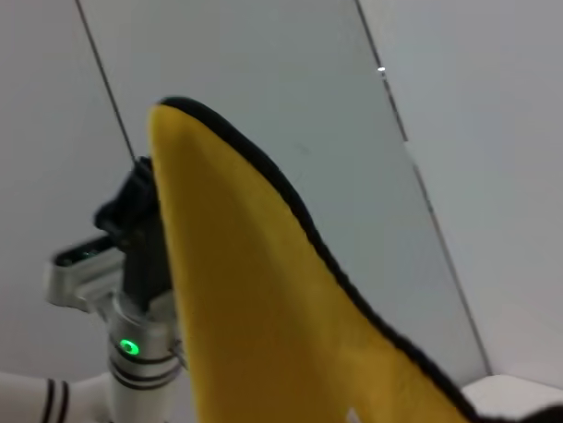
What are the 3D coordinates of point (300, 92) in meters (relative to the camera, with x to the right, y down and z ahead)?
(0.028, -0.175, 0.826)

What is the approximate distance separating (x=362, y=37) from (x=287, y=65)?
126 mm

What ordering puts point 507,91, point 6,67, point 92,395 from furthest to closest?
point 6,67 > point 507,91 > point 92,395

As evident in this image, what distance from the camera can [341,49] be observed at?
0.845m

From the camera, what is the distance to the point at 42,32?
0.760m

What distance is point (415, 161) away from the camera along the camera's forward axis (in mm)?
844

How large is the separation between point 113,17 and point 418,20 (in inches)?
16.26

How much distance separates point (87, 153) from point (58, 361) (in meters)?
0.271

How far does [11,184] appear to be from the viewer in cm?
72.9

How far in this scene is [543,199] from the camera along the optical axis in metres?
0.616

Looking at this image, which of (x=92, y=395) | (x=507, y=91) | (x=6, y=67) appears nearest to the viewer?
(x=92, y=395)

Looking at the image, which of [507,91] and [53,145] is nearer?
[507,91]

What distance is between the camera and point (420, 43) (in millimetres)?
749

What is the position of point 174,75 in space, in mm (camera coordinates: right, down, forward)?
(-150, -191, 792)

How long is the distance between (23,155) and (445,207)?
0.580m

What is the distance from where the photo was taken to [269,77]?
819mm

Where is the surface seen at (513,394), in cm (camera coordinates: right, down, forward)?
(29.8, 23.5, 72.0)

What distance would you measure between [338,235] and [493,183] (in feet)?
0.740

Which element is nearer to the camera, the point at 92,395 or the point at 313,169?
the point at 92,395

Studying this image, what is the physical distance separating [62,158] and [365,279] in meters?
0.448

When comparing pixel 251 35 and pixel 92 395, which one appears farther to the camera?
pixel 251 35

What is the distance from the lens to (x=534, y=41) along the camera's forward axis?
1.845ft

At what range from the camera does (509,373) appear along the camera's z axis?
782 millimetres
